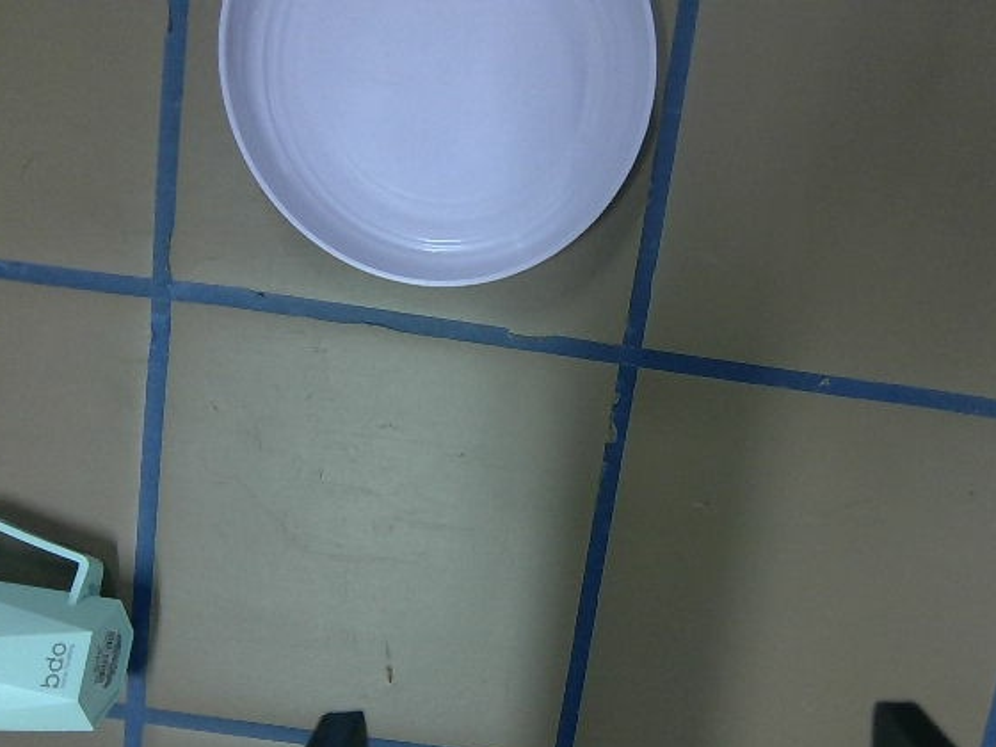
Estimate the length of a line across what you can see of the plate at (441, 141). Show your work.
Actual size ≈ 18.8 cm
Edges: (239, 143), (641, 143)
Size in the image = 641 - 239 = 402 px
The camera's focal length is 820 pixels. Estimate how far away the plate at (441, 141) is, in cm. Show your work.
Depth = focal length * actual size / size in the image = 820 * 18.8 / 402 = 38.3 cm
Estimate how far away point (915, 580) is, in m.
0.452
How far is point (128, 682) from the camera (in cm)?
46.1
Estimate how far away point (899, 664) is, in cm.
46.1
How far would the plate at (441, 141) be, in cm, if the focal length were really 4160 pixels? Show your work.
Depth = focal length * actual size / size in the image = 4160 * 18.8 / 402 = 194.5 cm
